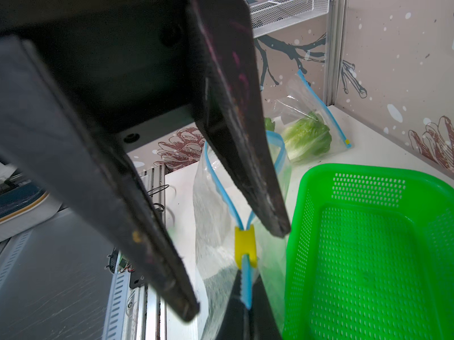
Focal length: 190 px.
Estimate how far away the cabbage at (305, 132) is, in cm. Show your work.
Physical size ≈ 10.4 cm
Opposite edges: (301, 118), (312, 155)
Apparent size = √((312 − 301)² + (155 − 118)²) = 39 px
Depth = focal length × physical size ÷ apparent size = 190 × 10.4 ÷ 39 = 50.7 cm
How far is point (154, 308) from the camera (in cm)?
40.6
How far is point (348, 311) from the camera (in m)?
0.331
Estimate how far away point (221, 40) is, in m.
0.064
